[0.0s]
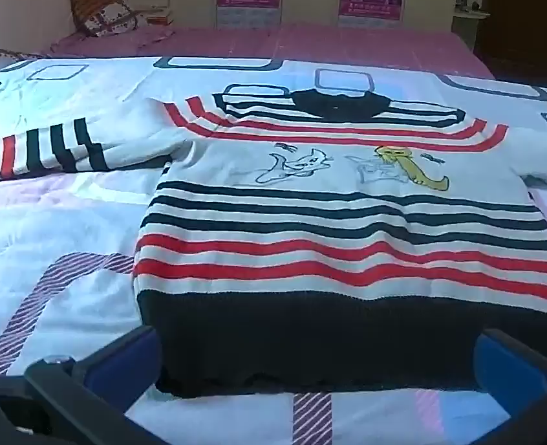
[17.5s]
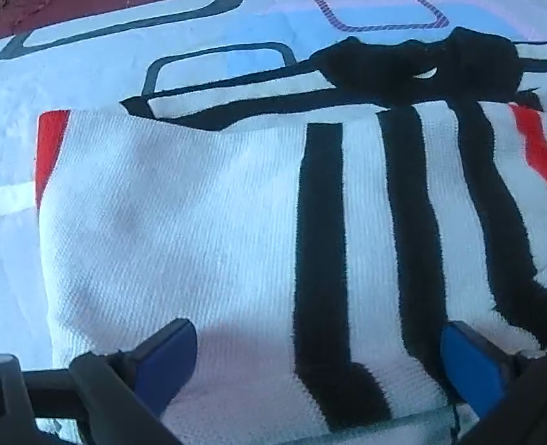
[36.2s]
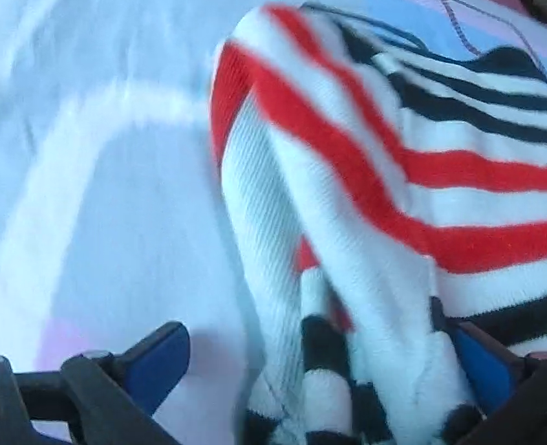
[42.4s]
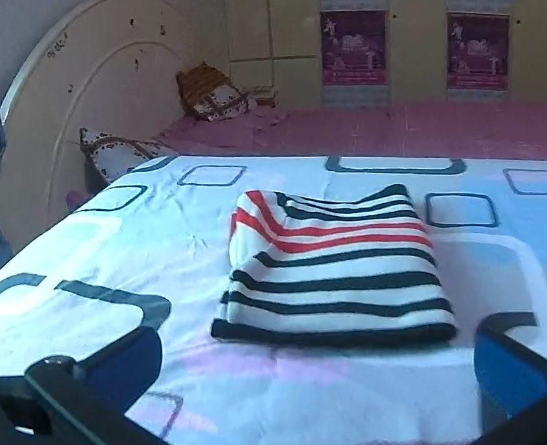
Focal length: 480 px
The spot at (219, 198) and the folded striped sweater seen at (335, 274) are 30.9 cm apart.
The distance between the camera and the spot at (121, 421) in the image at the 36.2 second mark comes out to 7.3 cm.
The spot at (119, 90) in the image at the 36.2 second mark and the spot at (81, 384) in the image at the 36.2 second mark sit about 15.4 cm from each other.
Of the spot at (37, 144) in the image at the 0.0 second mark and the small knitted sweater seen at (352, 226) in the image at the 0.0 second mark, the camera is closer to the small knitted sweater seen at (352, 226) in the image at the 0.0 second mark.
